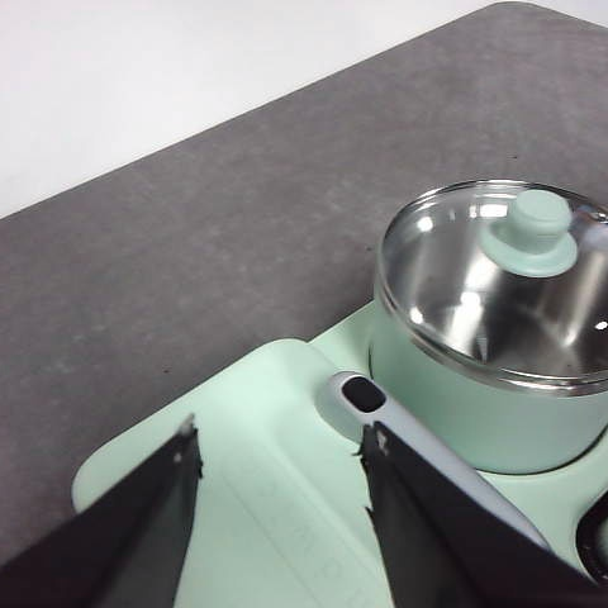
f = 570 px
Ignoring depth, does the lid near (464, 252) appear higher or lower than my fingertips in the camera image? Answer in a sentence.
The lid near (464, 252) is higher in the camera image.
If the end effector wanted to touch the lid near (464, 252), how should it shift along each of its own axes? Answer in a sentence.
You'd move 111 millimetres right, 22 millimetres down and 228 millimetres forward.
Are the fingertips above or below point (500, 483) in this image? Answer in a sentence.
In the image, the fingertips are above point (500, 483).
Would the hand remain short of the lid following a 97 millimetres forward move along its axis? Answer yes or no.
Yes
